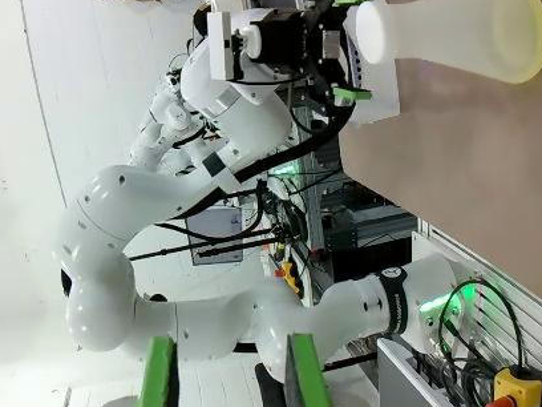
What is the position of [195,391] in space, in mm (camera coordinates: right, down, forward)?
(-499, 1293, 3105)

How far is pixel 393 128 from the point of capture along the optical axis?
73.1cm

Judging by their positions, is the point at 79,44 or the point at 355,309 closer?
the point at 355,309

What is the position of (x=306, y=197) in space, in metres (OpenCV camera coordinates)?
(0.140, -0.024, 1.902)

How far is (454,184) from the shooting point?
590mm

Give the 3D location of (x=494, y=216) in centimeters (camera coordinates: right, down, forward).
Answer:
(25.9, 1.1, 51.5)

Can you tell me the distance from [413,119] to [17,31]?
4092 mm

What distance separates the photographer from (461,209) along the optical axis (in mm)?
583

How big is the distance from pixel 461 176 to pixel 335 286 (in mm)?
371

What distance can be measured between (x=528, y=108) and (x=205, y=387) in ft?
10.253

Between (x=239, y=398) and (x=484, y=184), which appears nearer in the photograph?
(x=484, y=184)

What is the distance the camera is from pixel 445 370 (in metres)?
0.881

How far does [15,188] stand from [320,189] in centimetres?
317.3

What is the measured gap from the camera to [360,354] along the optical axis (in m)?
3.251

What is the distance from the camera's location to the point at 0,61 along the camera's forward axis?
365.6cm

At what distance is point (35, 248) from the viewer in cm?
405.8

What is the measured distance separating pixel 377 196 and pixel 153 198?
1.856 metres

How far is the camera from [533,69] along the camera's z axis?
0.396 m

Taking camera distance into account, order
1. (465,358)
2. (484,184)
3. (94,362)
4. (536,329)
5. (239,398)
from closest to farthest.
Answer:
(484,184)
(536,329)
(465,358)
(239,398)
(94,362)

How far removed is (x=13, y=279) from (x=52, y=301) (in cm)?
43.0

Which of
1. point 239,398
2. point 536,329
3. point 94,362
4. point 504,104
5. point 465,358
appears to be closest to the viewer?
point 504,104

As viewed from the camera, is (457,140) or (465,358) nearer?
(457,140)

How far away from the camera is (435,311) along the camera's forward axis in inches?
32.87
